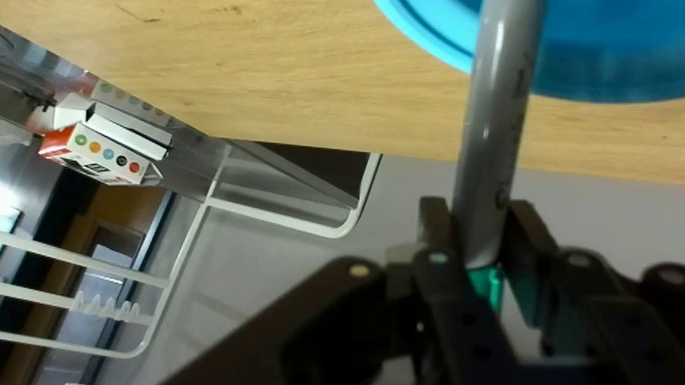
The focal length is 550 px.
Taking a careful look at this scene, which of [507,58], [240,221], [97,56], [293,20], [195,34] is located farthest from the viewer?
[240,221]

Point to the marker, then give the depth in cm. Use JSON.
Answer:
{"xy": [499, 91], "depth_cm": 13.0}

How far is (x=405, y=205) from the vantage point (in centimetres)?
102.9

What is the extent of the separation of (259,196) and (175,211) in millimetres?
460

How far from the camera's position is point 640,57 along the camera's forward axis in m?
0.14

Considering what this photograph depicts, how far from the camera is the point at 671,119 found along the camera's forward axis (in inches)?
12.12

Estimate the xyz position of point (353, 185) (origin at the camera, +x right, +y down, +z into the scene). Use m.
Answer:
(0.022, -0.014, 1.100)

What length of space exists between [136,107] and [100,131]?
0.09 meters

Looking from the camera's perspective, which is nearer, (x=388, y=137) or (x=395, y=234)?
(x=388, y=137)

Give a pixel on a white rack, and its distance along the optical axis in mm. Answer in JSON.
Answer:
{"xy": [179, 259], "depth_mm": 1466}

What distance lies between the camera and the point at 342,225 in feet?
3.63

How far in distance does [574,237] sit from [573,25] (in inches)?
28.08

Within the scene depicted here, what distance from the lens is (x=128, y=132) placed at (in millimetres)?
1155

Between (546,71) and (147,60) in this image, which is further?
(147,60)

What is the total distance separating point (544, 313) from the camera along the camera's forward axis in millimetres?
131

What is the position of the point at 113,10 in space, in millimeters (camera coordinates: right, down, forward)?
(-185, -147, 452)

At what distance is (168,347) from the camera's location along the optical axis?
1395 mm

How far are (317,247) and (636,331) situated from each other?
1.07 metres

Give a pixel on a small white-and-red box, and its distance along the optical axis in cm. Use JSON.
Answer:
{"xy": [104, 152], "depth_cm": 114.0}

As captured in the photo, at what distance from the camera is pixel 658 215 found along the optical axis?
73.4 centimetres
